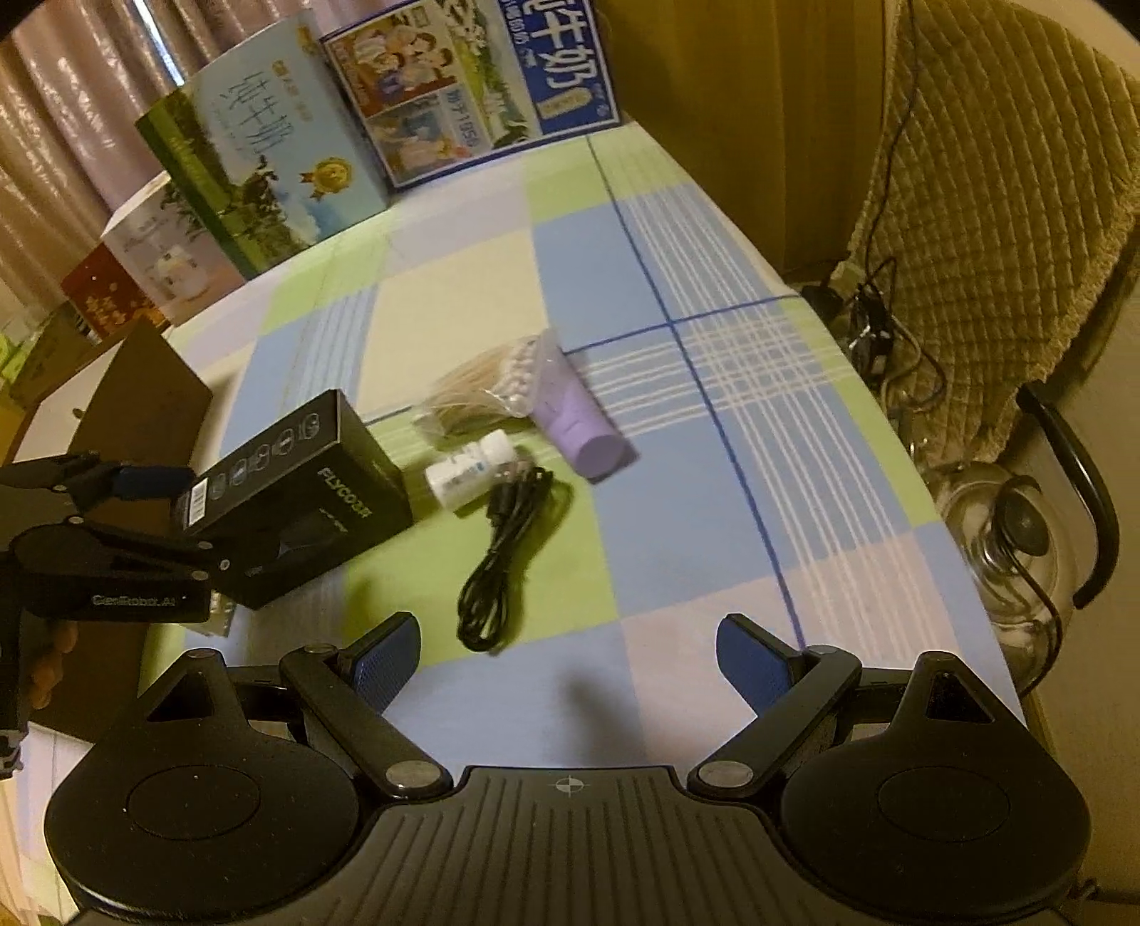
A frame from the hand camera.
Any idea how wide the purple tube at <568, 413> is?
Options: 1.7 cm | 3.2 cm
3.2 cm
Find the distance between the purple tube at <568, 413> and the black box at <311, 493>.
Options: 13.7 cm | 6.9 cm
13.7 cm
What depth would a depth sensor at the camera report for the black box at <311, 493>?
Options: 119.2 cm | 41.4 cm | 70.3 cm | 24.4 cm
24.4 cm
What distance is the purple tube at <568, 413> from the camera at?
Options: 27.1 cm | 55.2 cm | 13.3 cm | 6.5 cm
27.1 cm
